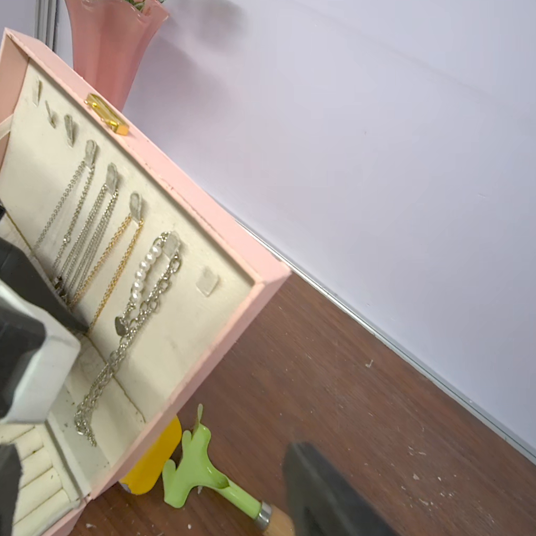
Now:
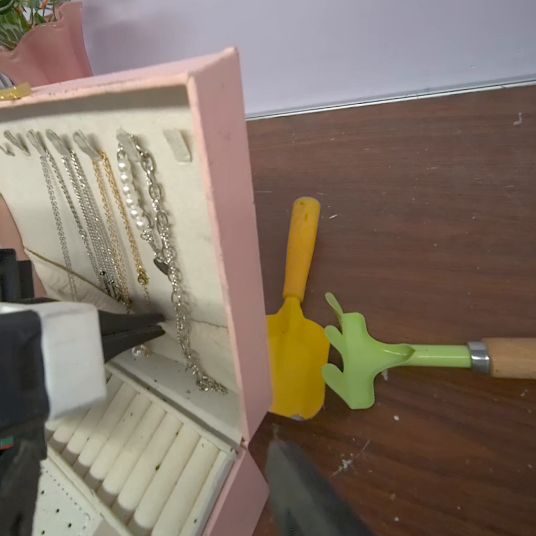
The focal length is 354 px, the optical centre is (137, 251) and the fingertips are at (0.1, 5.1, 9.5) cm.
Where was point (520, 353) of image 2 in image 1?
[287, 530]
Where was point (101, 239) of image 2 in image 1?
[82, 259]
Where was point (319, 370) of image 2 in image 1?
[162, 460]
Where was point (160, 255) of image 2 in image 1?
[126, 320]
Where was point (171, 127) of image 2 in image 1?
[214, 269]
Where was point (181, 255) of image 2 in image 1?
[142, 334]
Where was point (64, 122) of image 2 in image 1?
[129, 170]
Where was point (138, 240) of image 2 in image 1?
[115, 294]
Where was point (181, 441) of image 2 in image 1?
[34, 461]
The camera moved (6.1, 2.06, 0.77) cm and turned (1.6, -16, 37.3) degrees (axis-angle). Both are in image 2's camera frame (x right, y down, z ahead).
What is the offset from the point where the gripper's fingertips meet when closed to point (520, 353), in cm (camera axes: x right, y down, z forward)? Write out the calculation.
Match in image 1: (287, 530)
Lens distortion: small, but non-square pixels can throw off triangulation
Depth by eye ≈ 21.7 cm
Right of the camera ≈ 23.5 cm
Down from the camera ≈ 5.9 cm
Offset = (right, down, depth) - fingertips = (23.5, 5.9, 21.7) - (0.1, 5.1, 9.5) = (23.4, 0.8, 12.2) cm
Between the fingers? no
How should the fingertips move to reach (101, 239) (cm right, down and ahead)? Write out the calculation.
Match in image 1: (82, 259)
Lens distortion: small
Without the rotation = (82, 259) rotated by (-1.6, 16, -37.3) degrees = (194, 269)
Shift in x = 194 - 101 = 93 px
Pixels from centre = 194 - 137 = 57 px
Depth = (focal length * move right - pixels from centre * move ahead) / shift = (354 * 6.1 - 57 * 0.77) / 93 = (2159.4 - 43.89) / 93 = 2115.51 / 93 = 22.7 cm
Right of the camera = (x - centre x) * depth / focal length = (101 - 137) * 22.7 / 354 = -2.3 cm
Down from the camera = (y - centre y) * depth / focal length = (239 - 251) * 22.7 / 354 = -0.8 cm
Offset = (right, down, depth) - fingertips = (-2.3, -0.8, 22.7) - (0.1, 5.1, 9.5) = (-2.4, -5.9, 13.2) cm
Between the fingers? no
